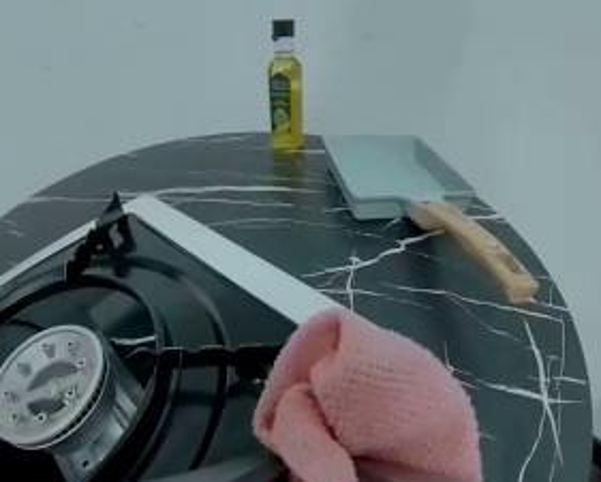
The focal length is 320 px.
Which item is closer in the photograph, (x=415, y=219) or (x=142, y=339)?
(x=142, y=339)

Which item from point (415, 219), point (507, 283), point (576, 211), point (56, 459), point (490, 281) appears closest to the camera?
point (56, 459)

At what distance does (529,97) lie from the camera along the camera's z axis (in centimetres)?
52.0

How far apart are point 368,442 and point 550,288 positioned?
1.005ft

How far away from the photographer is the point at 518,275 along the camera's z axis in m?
0.20

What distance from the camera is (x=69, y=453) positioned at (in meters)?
0.10

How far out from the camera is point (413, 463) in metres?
0.09

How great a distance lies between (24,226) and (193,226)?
0.39m

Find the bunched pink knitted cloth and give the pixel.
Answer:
(364,399)

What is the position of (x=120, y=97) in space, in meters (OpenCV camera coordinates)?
(-0.450, -0.371, 0.754)

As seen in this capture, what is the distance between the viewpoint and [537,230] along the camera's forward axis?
594mm

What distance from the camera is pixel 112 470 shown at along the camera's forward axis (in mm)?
89

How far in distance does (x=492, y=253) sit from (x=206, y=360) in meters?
0.21

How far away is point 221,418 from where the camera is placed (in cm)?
11.0

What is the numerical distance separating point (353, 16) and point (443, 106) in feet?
1.00

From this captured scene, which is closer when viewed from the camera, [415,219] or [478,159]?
[415,219]

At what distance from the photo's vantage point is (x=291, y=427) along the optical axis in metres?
0.09

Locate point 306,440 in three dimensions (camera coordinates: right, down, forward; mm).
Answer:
(1, 60, 86)
